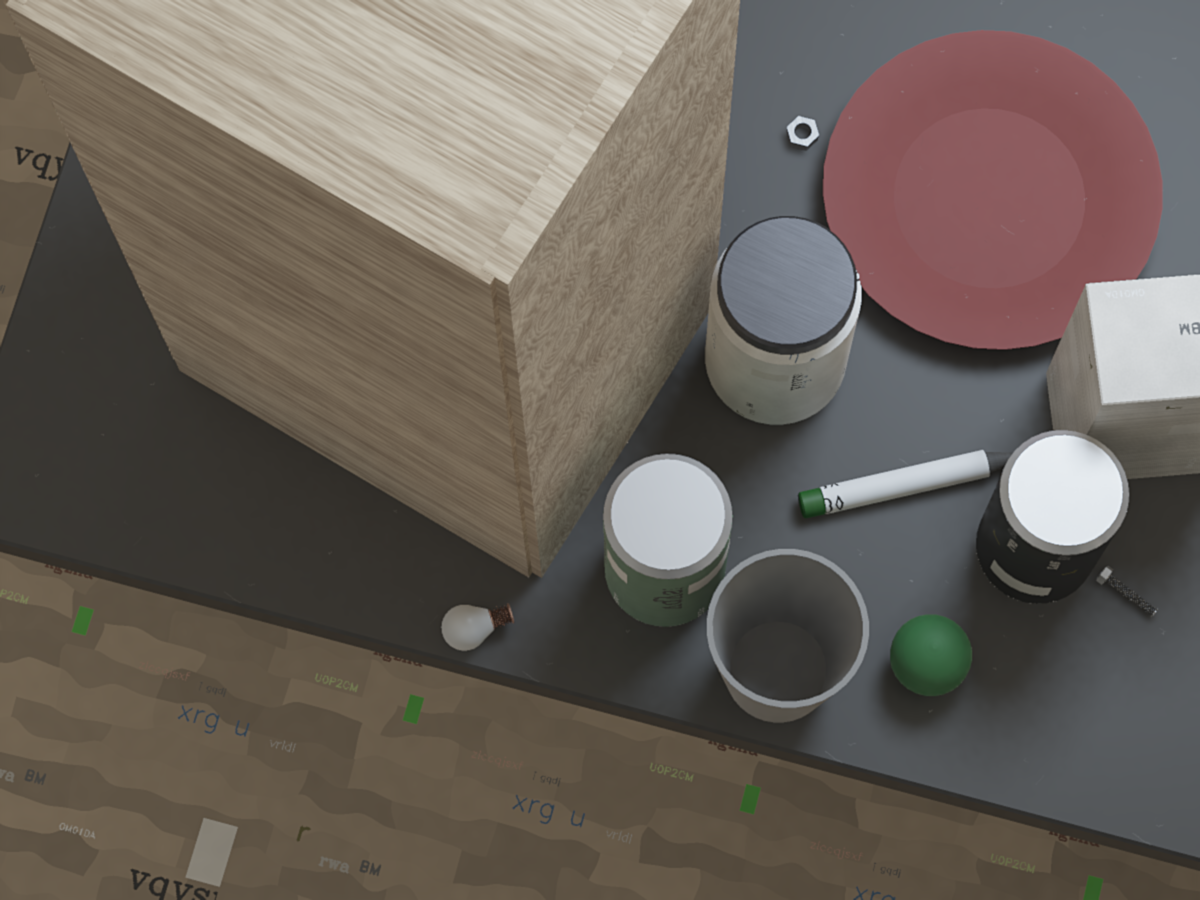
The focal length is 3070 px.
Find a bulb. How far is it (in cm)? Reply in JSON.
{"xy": [472, 625], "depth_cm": 165.7}
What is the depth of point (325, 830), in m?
2.318
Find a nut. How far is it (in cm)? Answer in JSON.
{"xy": [806, 125], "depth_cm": 175.3}
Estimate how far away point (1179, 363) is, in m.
1.555
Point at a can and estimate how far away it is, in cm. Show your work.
Position in the image: (1051, 516)
Edges: (995, 489), (1107, 545)
Apparent size = √((1107 − 995)² + (545 − 489)²) = 125 px
Actual size ≈ 6.3 cm
Distance from the camera = focal length × actual size ÷ apparent size = 3070 × 6.3 ÷ 125 = 154.7 cm
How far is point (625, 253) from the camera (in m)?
1.399
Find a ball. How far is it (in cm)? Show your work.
Position in the image: (930, 655)
Edges: (890, 655), (971, 655)
Apparent size = 971 − 890 = 81 px
Actual size ≈ 4.3 cm
Distance from the camera = focal length × actual size ÷ apparent size = 3070 × 4.3 ÷ 81 = 163.0 cm
